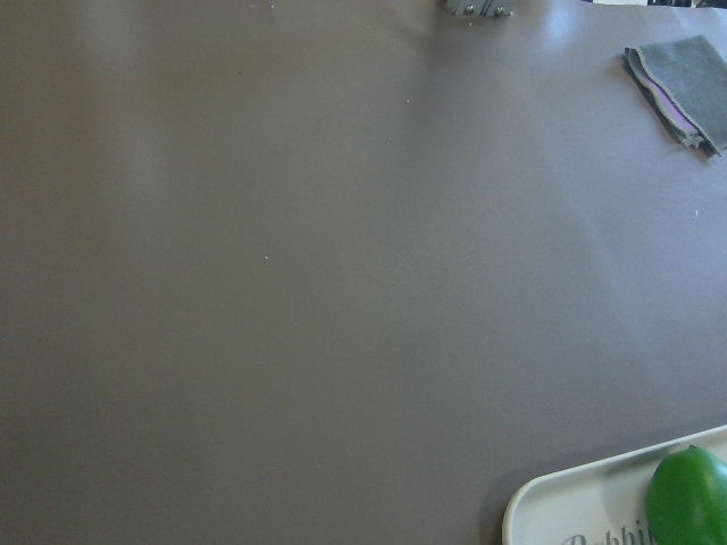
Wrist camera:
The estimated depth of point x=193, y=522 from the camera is 26 cm.
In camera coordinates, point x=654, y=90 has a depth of 51 cm.
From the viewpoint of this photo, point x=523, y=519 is 30 cm away.
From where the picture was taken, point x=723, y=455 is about 35 cm away.
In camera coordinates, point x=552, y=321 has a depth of 37 cm.
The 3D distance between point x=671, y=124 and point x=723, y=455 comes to 30 cm.
